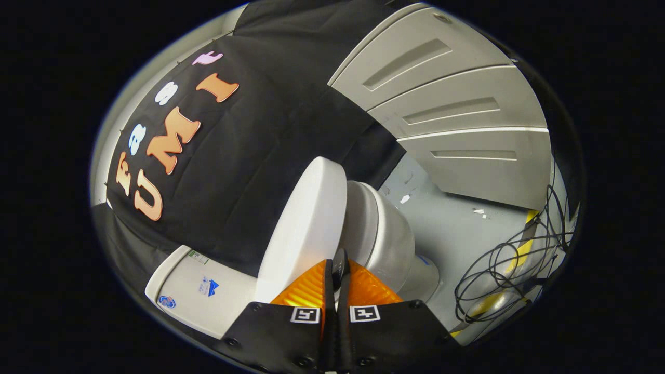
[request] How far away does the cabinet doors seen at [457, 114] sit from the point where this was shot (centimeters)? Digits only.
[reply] 20
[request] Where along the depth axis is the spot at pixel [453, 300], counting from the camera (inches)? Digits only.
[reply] 12
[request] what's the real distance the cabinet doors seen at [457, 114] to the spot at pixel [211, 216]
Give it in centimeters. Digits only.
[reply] 115
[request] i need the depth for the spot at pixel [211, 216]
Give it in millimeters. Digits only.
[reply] 793
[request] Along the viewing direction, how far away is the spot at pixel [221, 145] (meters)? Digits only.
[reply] 0.73
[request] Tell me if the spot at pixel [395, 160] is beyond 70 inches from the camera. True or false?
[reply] false
